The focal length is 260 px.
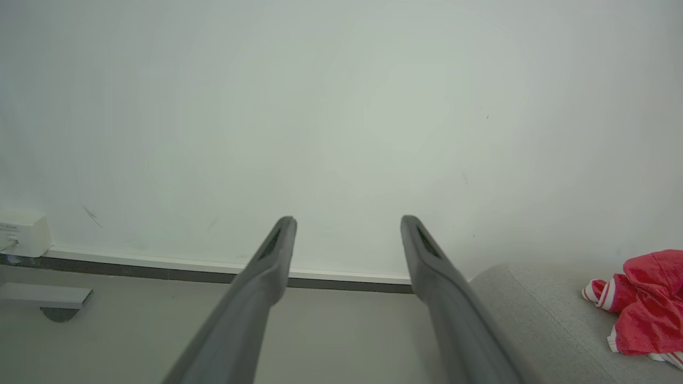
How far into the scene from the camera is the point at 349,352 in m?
0.649

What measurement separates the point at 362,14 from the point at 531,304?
642mm

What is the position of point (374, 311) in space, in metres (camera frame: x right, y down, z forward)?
(0.097, 0.327, 0.783)

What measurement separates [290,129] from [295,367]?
536 mm

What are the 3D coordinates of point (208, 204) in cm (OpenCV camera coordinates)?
(-32.0, 0.2, 61.7)

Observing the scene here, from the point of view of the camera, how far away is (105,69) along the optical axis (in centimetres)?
45.7

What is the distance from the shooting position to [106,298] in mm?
596

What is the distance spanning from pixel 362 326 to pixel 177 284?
1.697 ft

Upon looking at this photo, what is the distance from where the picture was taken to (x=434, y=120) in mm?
617

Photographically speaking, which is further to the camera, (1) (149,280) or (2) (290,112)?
(1) (149,280)

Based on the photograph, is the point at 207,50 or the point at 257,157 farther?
the point at 257,157

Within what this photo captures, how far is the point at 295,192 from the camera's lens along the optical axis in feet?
2.112

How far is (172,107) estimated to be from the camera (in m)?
0.508

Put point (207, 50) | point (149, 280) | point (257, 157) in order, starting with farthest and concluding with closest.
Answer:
point (149, 280) > point (257, 157) > point (207, 50)

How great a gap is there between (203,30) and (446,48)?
0.484 m

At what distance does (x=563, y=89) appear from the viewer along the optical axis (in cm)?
63.1

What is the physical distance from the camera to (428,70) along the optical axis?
560 mm

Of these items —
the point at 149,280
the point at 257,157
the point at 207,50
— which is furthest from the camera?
the point at 149,280

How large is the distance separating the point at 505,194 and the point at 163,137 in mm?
891

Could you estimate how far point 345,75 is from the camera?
0.538 m

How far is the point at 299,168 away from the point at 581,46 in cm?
73.7

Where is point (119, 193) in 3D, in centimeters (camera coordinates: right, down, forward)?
(-50.2, -2.3, 56.7)

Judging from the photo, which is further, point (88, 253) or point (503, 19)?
point (88, 253)
